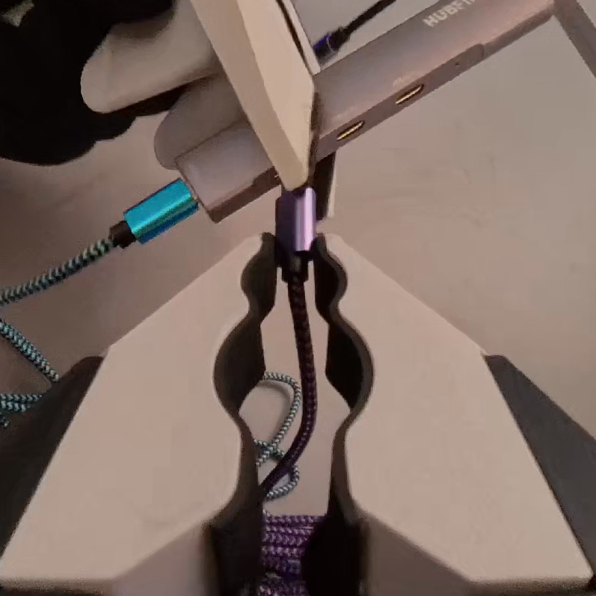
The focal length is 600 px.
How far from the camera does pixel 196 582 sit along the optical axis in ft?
0.229

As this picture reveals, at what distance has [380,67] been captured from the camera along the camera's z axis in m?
0.148

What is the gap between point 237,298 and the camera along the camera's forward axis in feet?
0.355

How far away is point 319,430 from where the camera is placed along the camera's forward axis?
27.1cm

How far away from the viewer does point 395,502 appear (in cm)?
7.2

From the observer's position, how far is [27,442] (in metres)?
0.079
